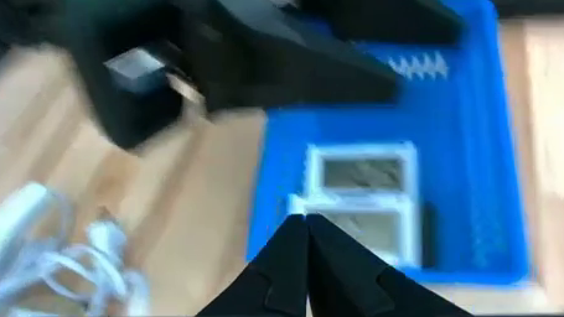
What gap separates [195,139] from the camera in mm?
317

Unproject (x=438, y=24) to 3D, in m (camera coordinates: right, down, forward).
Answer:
(0.064, -0.055, 0.169)

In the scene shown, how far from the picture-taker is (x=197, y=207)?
277 mm

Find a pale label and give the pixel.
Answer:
[362, 177]

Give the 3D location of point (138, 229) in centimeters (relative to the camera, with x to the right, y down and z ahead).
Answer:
(-10.0, 4.9, 27.7)

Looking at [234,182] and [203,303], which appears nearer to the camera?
[203,303]

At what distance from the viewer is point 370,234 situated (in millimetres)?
199

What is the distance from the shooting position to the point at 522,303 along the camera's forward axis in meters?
0.19

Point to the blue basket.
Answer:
(475, 97)

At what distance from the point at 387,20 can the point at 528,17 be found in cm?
19.1

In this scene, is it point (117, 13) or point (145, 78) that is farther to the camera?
point (145, 78)

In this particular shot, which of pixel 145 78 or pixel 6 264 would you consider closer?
pixel 145 78

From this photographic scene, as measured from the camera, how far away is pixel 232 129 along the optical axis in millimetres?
314

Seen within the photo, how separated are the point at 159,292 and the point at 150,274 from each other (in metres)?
0.01

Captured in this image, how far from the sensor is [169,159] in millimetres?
312

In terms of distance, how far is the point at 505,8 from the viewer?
0.31 metres

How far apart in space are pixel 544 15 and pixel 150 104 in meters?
0.30

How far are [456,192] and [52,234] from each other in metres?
0.28

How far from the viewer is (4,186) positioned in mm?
342
